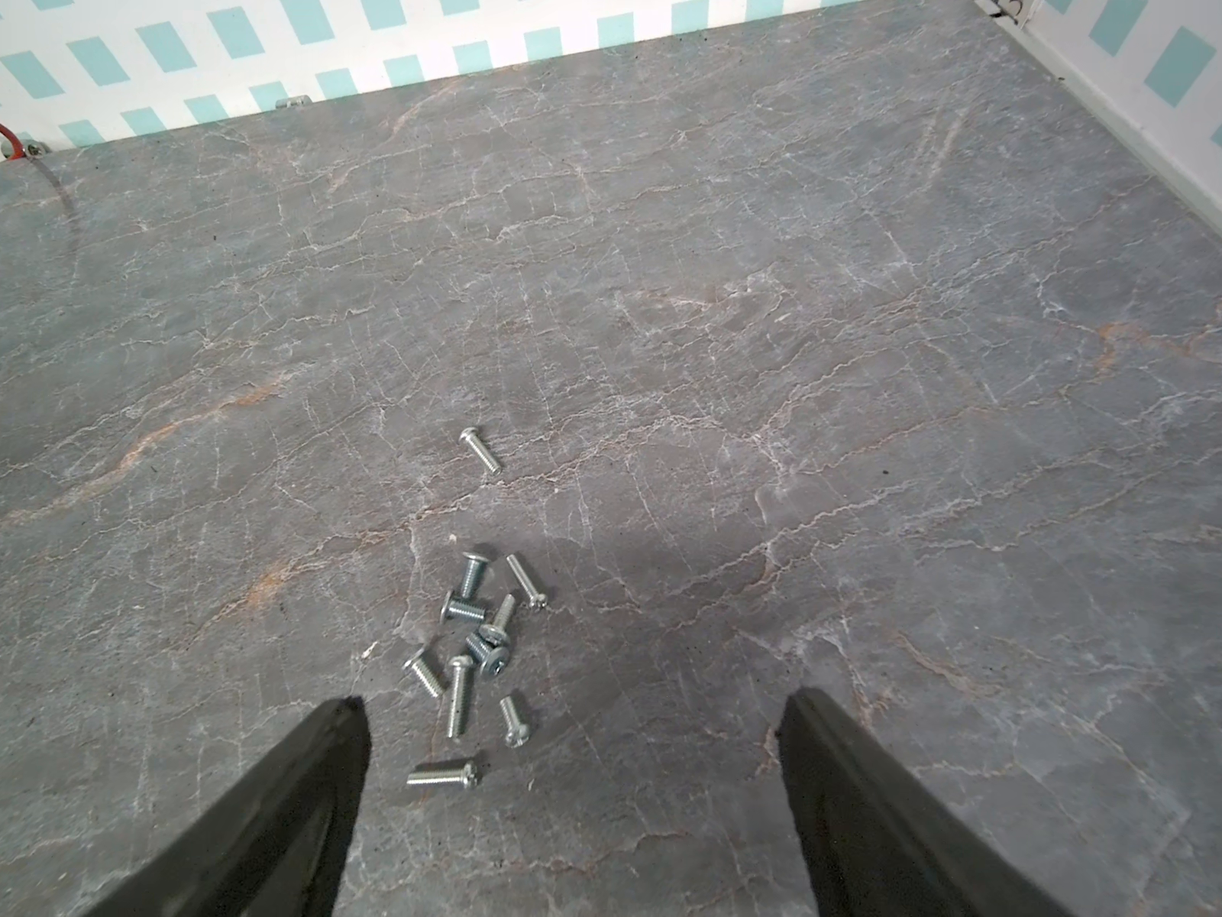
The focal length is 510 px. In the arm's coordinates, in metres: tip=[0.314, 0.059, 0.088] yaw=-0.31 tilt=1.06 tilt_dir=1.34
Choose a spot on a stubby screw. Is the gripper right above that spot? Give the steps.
Stubby screw: at (462, 666)
Spot straight below the gripper: (608, 768)
Gap right in the picture ≈ -0.050 m
Gap up in the picture ≈ 0.028 m
Picture right, in the arm's axes = (cos(yaw), sin(yaw)) = (cos(-0.31), sin(-0.31)) = (0.952, -0.305)
Picture up, in the arm's axes = (-sin(yaw), cos(yaw)) = (0.305, 0.952)
Move = gap right * picture right + gap up * picture up = -0.050 * (0.952, -0.305) + 0.028 * (0.305, 0.952) = (-0.039, 0.042) m
Target = tip + move = (0.314, 0.059) + (-0.039, 0.042) = (0.275, 0.101) m
Length of the move = sqrt((-0.039)^2 + 0.042^2) = 0.057 m
Lined up (within 0.02 m)? 0.057 >= 0.02, so no
